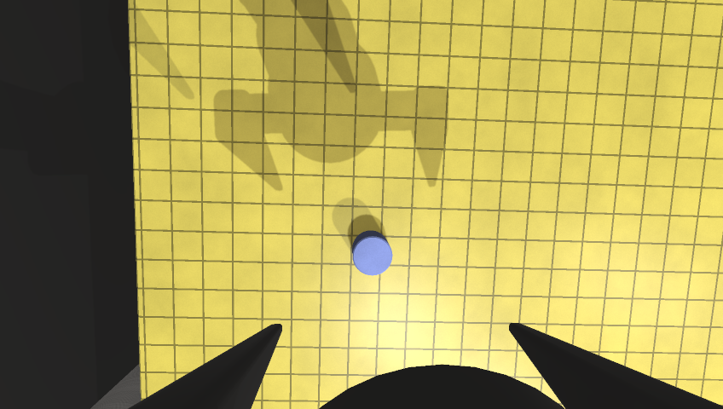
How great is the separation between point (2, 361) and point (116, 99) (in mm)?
500

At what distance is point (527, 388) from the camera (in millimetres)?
66

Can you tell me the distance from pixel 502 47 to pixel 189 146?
0.832 ft

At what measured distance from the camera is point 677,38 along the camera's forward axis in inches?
10.83

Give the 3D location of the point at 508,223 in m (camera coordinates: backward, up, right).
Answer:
(-0.286, -0.016, 0.120)

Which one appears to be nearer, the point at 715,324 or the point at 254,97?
the point at 254,97

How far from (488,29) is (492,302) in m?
0.217

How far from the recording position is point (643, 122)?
28.1 cm

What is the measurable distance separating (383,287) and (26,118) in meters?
0.611

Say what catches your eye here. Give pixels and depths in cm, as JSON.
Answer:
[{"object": "cylinder", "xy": [372, 253], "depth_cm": 25.9}]

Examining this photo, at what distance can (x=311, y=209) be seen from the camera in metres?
0.280

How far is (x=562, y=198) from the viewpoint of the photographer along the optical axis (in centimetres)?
28.5

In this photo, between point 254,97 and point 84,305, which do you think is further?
point 84,305

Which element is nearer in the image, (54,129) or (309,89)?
(309,89)

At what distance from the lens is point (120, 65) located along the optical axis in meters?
0.743

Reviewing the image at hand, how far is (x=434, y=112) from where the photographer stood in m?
0.275

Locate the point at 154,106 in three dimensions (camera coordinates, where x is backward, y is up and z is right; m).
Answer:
(-0.269, 0.074, -0.158)

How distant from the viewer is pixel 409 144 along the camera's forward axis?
0.277 m
